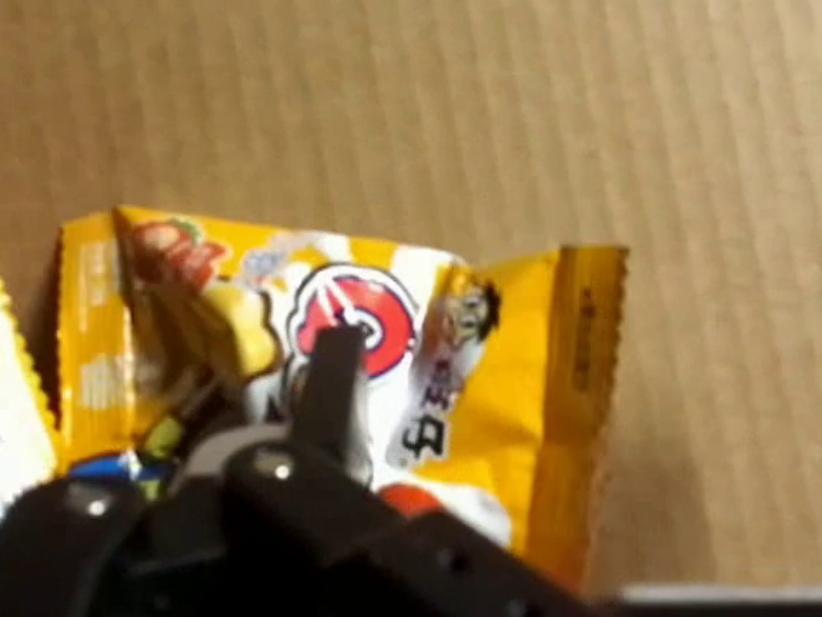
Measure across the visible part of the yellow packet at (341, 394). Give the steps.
True size ≈ 9.8 cm
Edge pixels: (60, 372), (603, 416)
Size in pixels = √((603 - 60)² + (416 - 372)²) = 545 px
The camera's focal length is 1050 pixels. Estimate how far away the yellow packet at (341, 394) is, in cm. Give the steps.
Depth = focal length · true size / size in pixels = 1050 · 9.8 / 545 = 18.9 cm
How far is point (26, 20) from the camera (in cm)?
20.4
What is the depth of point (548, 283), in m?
0.18
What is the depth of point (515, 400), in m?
0.17
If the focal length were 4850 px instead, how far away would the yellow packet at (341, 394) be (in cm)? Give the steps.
Depth = focal length · true size / size in pixels = 4850 · 9.8 / 545 = 87.2 cm
